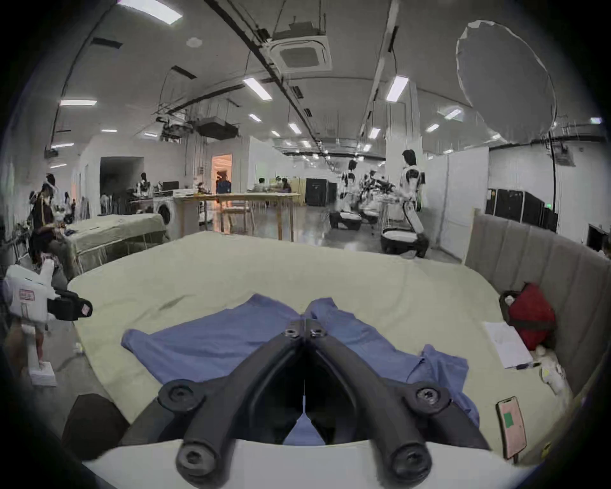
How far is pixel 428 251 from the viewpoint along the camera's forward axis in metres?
2.620

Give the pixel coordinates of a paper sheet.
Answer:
(508, 343)

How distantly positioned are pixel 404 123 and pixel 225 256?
6.544 metres

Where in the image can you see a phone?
[512,427]

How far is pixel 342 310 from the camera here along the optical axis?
49.9cm

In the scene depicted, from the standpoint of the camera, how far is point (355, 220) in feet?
12.489

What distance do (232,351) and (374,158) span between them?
8825 mm

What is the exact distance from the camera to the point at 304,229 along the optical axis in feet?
12.677

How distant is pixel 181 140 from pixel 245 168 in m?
3.489

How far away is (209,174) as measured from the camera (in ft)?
22.948

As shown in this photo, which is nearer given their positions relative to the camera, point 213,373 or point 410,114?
point 213,373

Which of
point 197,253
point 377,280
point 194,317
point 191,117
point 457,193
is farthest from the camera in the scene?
point 191,117

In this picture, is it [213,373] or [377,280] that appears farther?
[377,280]

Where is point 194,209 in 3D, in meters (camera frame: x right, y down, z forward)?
(-1.832, -0.589, 2.577)

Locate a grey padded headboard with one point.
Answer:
[546, 265]

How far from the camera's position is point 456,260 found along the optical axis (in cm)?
223.1

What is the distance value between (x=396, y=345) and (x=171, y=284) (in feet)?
2.549

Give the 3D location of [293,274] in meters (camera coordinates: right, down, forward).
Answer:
(-0.049, 0.124, 0.740)

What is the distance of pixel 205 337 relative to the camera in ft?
1.178

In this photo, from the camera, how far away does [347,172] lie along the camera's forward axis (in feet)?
11.984
